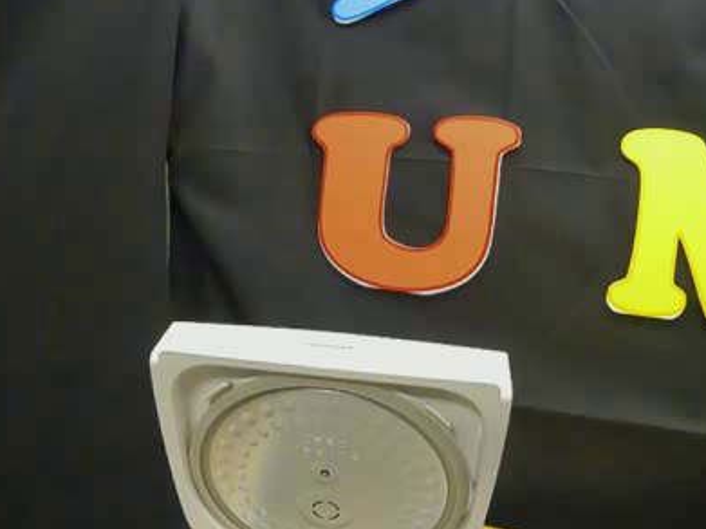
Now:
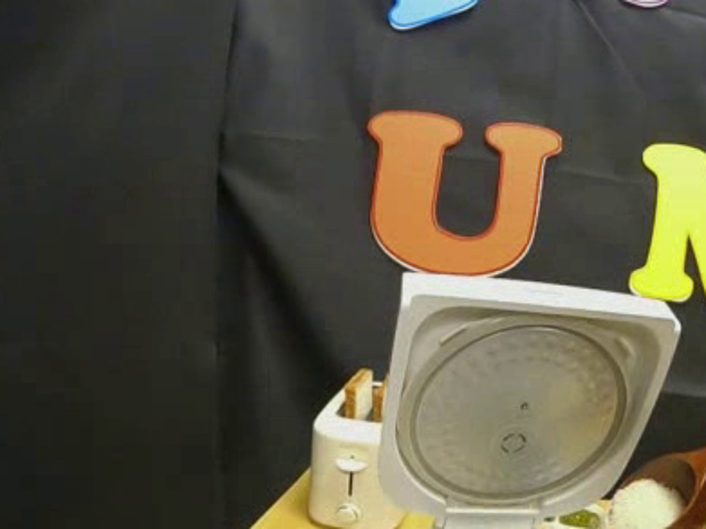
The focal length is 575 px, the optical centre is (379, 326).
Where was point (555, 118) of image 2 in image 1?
[515, 107]
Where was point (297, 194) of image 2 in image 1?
[244, 207]
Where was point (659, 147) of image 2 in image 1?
[642, 133]
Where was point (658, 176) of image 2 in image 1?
[640, 168]
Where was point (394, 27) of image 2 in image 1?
[338, 22]
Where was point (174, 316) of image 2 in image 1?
[129, 334]
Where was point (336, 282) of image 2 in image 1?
[287, 298]
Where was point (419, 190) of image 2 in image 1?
[366, 197]
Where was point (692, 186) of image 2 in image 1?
[683, 179]
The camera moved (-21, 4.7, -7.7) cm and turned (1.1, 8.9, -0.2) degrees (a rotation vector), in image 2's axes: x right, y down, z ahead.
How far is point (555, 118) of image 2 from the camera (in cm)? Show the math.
Match in image 1: (515, 107)
Lens distortion: too large to triangulate
Estimated depth ≈ 84.8 cm
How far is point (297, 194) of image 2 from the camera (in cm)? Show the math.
Match in image 1: (244, 207)
Lens distortion: too large to triangulate
Estimated depth ≈ 92.3 cm
